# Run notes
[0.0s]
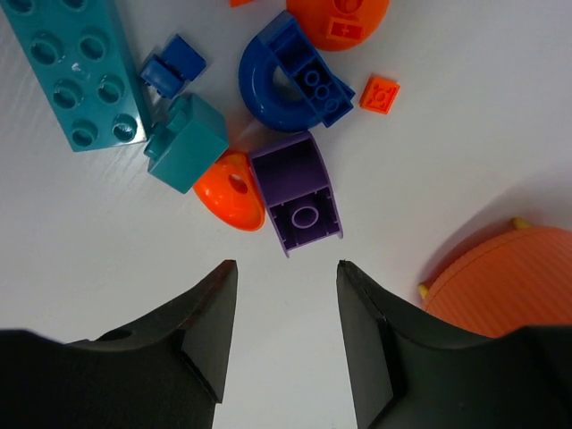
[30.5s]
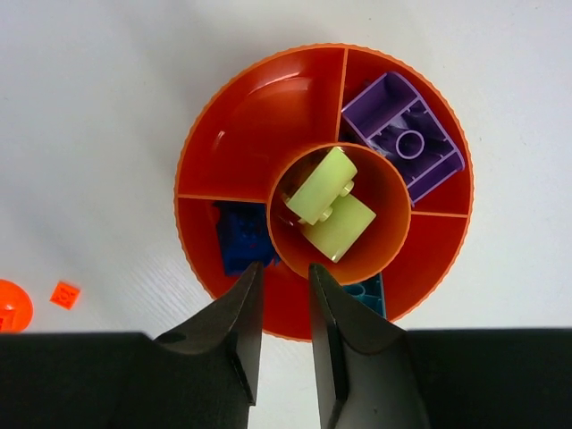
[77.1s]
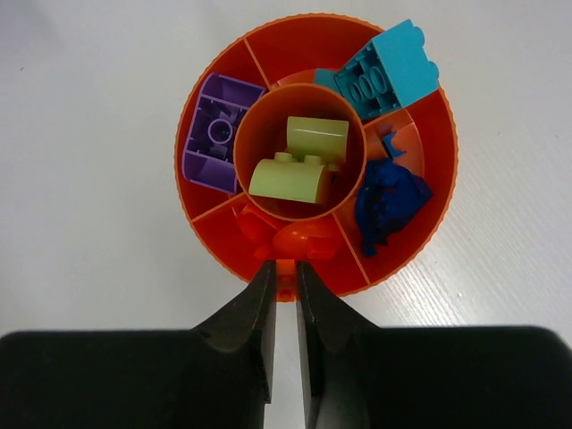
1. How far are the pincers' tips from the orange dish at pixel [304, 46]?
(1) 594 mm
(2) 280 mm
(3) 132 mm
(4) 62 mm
3
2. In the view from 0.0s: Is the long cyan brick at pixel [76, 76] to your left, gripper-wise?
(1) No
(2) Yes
2
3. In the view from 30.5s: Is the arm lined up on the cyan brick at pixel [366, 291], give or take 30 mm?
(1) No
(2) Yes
1
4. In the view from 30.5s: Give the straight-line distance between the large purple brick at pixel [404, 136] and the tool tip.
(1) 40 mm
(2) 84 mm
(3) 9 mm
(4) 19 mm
2
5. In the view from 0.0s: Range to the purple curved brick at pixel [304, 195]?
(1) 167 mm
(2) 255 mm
1
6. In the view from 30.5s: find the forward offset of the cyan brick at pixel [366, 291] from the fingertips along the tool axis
11 mm
